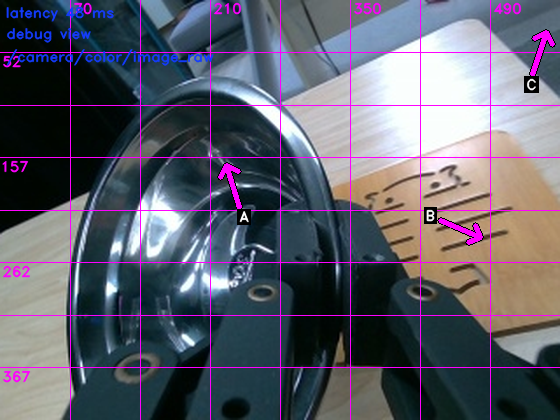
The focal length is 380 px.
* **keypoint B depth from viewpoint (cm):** 20.4
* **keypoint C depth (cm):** 137.5
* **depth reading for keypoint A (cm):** 18.0
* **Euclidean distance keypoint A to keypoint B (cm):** 14.1
